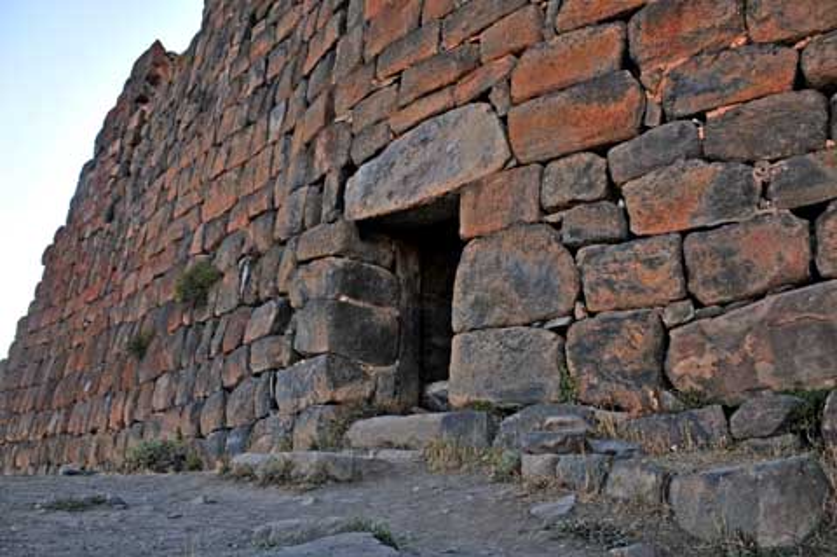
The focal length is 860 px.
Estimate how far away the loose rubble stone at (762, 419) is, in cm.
313.3
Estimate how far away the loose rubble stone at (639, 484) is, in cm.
295.3
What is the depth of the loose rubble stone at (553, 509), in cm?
296.9
